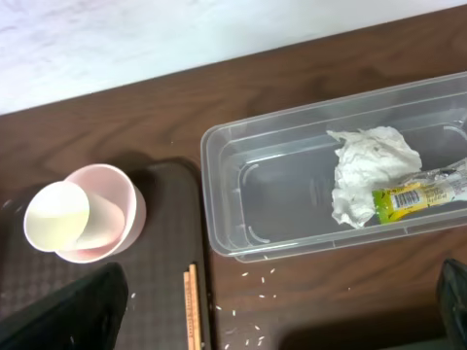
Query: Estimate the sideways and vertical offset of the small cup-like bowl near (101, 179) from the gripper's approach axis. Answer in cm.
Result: The gripper should go 22.4 cm left and 10.2 cm down.
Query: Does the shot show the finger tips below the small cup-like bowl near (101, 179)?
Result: Yes.
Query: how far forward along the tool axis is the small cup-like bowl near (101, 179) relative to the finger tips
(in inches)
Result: 11.3 in more.
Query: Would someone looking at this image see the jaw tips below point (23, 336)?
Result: No.
